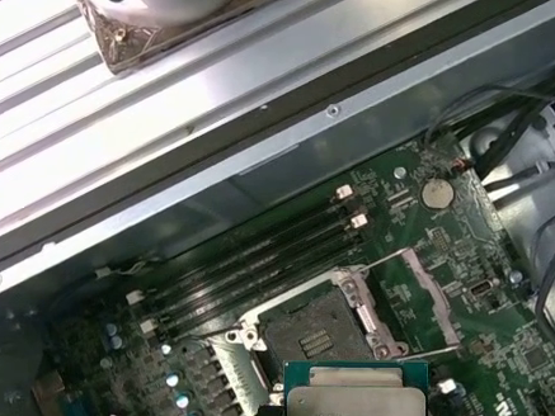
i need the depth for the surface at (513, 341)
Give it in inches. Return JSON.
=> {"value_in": 12.0}
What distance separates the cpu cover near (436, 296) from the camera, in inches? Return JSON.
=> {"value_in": 12.3}
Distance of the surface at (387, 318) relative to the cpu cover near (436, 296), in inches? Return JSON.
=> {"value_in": 1.4}
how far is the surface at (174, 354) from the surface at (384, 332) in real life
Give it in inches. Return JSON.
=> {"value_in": 5.3}
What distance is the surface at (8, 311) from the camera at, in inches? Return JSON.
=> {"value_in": 10.4}
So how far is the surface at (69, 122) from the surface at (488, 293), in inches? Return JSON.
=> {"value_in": 12.4}
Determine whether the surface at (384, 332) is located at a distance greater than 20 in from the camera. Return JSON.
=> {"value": false}
